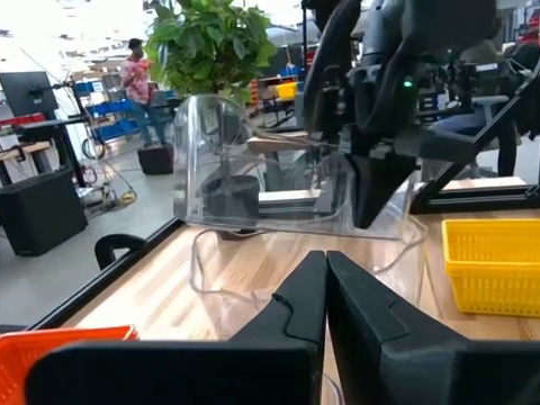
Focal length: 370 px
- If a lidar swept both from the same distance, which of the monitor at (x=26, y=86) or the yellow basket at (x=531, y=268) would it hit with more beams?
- The monitor
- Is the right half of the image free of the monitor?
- Yes
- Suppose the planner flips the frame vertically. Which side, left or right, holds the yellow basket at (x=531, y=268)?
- Right
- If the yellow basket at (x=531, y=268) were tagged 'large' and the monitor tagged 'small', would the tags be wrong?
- Yes
